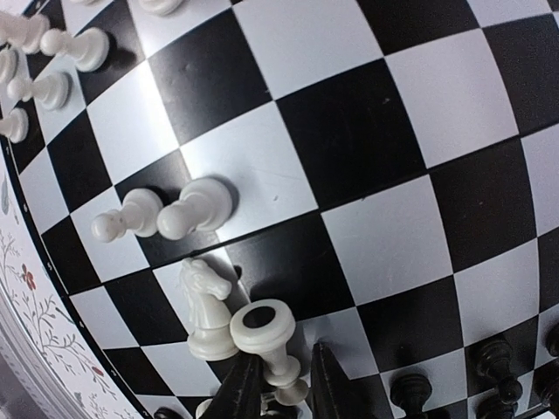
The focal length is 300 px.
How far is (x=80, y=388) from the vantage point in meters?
0.171

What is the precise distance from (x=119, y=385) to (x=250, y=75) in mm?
164

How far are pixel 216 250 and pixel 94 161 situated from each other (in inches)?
2.21

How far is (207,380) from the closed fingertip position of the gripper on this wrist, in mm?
41

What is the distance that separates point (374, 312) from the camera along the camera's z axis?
0.279 ft

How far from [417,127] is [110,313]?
13.6 cm

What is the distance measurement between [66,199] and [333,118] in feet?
0.350

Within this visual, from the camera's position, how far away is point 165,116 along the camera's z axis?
0.273 ft

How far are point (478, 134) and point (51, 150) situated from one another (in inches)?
5.98

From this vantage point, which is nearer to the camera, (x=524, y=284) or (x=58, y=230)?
(x=524, y=284)

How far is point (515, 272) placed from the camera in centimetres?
7.3

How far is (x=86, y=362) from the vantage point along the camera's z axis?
15.6cm

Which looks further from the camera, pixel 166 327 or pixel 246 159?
pixel 166 327

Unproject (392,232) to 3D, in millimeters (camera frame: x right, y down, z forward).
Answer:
(31, 7, 78)

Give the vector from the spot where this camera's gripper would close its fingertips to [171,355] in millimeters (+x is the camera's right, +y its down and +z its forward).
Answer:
(-47, 10, 15)

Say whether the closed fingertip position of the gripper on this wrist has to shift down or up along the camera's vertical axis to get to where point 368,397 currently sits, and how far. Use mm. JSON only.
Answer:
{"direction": "down", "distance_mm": 20}

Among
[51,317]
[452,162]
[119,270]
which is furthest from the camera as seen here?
[51,317]

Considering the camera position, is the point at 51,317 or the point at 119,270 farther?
the point at 51,317

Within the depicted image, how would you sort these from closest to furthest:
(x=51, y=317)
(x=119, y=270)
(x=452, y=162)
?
(x=452, y=162) < (x=119, y=270) < (x=51, y=317)

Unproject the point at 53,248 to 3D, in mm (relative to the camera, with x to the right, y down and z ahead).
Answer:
(-106, 19, 110)

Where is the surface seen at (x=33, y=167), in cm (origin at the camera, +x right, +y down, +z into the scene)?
(-11.2, -1.8, 10.2)

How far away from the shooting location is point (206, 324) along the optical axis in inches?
3.35

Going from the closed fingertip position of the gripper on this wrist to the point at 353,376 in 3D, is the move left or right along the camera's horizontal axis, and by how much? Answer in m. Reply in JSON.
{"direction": "right", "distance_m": 0.025}

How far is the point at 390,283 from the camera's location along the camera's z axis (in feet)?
0.269

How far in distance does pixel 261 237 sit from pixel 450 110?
0.210ft

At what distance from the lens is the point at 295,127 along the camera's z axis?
77 millimetres

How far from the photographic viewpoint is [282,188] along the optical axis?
0.267ft
